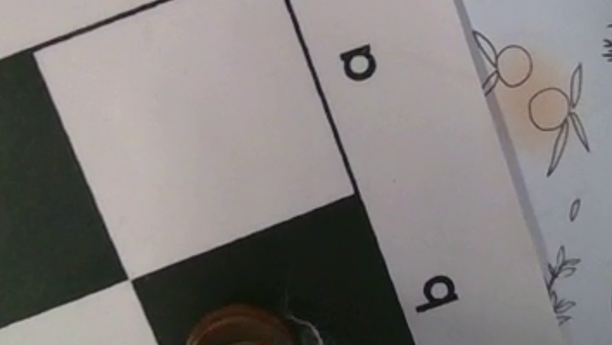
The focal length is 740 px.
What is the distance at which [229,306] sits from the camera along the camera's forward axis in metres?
0.113

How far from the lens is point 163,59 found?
106mm

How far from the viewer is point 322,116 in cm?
11.1

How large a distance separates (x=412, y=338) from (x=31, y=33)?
0.074 metres

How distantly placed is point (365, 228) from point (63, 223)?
45mm

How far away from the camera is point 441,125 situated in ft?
0.372

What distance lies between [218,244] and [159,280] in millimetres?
10

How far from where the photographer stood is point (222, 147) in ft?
0.359

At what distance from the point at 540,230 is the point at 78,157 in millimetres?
72

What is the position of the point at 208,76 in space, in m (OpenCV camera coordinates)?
(-0.014, -0.014, 0.107)

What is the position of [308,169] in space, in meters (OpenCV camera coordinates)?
(0.000, -0.001, 0.112)

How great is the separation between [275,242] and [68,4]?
0.046 meters

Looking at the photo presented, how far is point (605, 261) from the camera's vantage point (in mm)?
124

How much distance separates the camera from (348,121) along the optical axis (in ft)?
0.367

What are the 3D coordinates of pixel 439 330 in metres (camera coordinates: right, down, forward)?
(0.021, 0.025, 0.120)

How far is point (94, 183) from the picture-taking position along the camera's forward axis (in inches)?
4.23

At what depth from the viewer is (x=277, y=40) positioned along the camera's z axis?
0.108m

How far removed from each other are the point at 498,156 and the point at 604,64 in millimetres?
22
